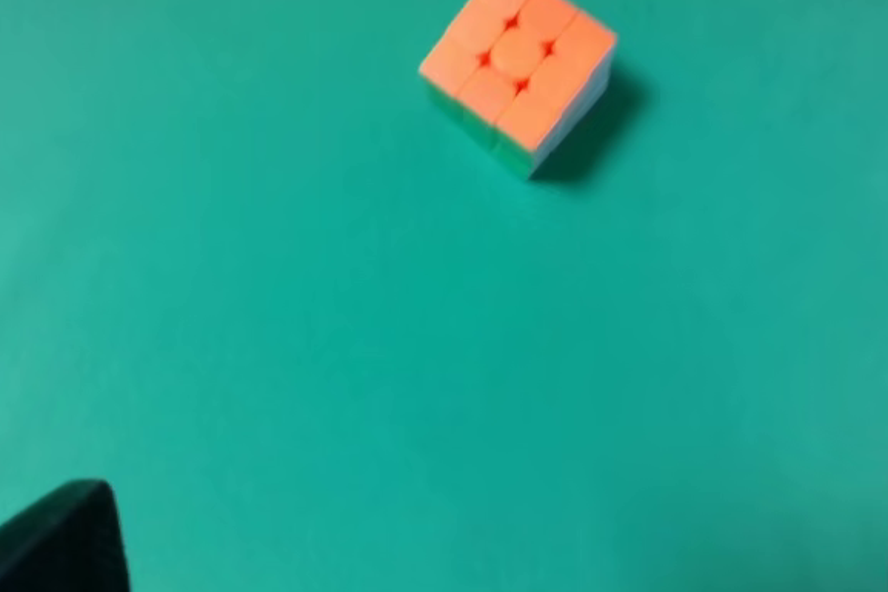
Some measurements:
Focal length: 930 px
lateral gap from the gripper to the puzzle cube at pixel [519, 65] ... 1.7 centimetres right
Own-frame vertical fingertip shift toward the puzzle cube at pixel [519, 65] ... Up
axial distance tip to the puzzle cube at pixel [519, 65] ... 27.3 centimetres
